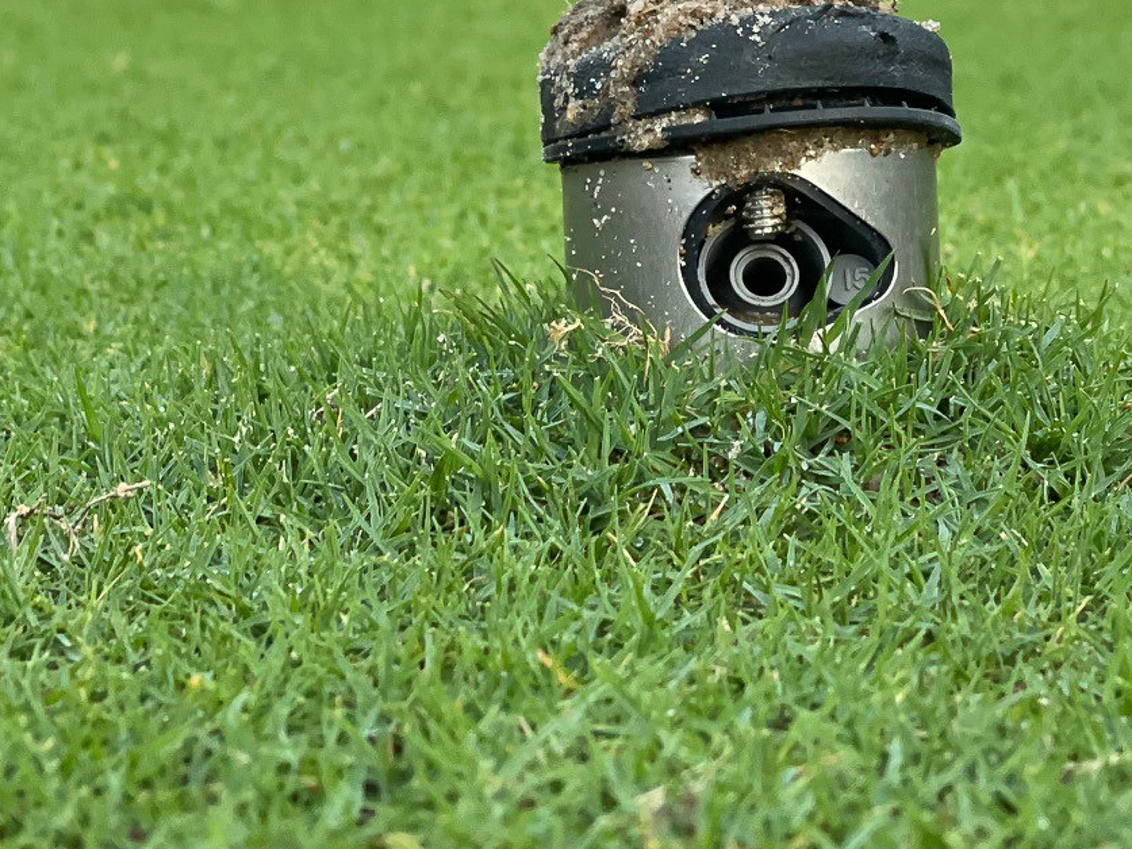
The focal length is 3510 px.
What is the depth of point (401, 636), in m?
0.389
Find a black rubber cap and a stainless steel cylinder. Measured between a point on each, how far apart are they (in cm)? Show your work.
Black rubber cap: at (759, 84), depth: about 41.4 cm
Stainless steel cylinder: at (756, 176), depth: about 42.4 cm
Difference across the image: about 1.1 cm
Depth difference = 42.4 - 41.4 = 1.0 cm
Distance = sqrt(difference across the image^2 + depth difference^2) = sqrt(1.1^2 + 1.0^2) = 1.5 cm
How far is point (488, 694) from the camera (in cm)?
37.7
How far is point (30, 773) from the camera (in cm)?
35.6
